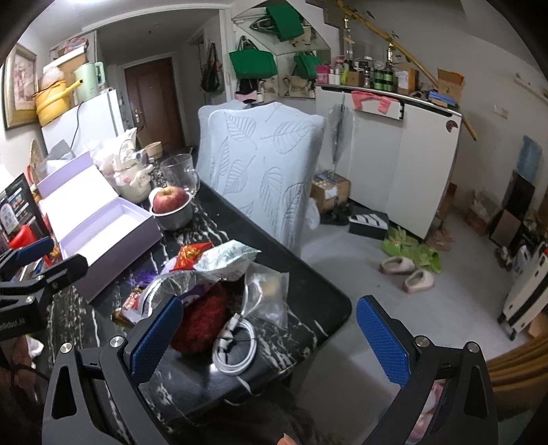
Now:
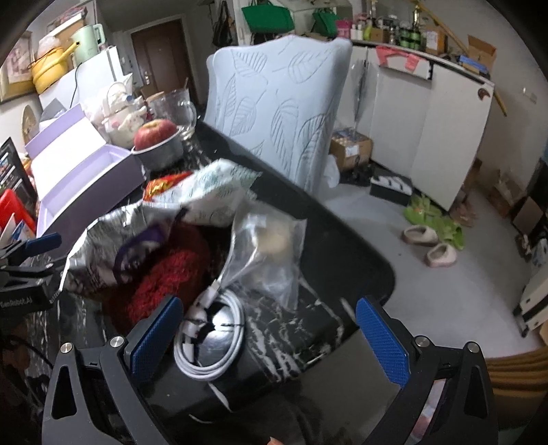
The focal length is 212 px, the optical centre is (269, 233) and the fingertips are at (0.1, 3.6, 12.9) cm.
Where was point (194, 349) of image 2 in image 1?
[225, 356]
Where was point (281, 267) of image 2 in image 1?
[276, 303]
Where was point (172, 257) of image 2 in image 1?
[207, 300]
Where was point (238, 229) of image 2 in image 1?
[248, 283]
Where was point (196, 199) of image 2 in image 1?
[221, 268]
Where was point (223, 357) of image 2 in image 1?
[244, 359]
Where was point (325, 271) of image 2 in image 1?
[303, 304]
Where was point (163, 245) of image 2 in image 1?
[203, 296]
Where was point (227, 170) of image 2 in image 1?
[239, 248]
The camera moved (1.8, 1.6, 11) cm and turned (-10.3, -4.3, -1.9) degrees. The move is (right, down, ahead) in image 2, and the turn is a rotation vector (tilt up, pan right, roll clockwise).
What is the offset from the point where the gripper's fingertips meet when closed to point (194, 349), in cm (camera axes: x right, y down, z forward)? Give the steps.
Match in image 1: (225, 356)
Lens distortion: large, but it has little effect on this depth
Without the rotation = (225, 356) rotated by (10.3, 4.3, 1.9) degrees = (241, 307)
Shift in x = 241 - 194 = 47 px
Pixels from centre = 241 - 269 = -28 px
Depth = (focal length × move right - pixels from centre × move ahead) / shift = (212 × 1.8 - (-28) × 11) / 47 = (381.6 - (-308)) / 47 = 689.6 / 47 = 14.7 cm
Right of the camera ≈ -6.2 cm
Down from the camera ≈ 9.5 cm
Offset = (right, down, depth) - fingertips = (-6.2, 9.5, 14.7) - (0.1, 3.6, 12.9) = (-6.3, 5.9, 1.8) cm
Is that point where the fingertips would close? no
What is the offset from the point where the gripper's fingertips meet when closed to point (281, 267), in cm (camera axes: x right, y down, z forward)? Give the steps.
Match in image 1: (276, 303)
Lens distortion: small
Without the rotation = (276, 303) rotated by (10.3, 4.3, 1.9) degrees = (290, 263)
Shift in x = 290 - 281 = 9 px, too small to triangulate
Estimated depth ≈ 15.4 cm
Right of the camera = (x - centre x) × depth / focal length = (281 - 269) × 15.4 / 212 = 0.9 cm
Down from the camera = (y - centre y) × depth / focal length = (267 - 233) × 15.4 / 212 = 2.5 cm
Offset = (right, down, depth) - fingertips = (0.9, 2.5, 15.4) - (0.1, 3.6, 12.9) = (0.8, -1.1, 2.5) cm
Is that point where the fingertips would close? no
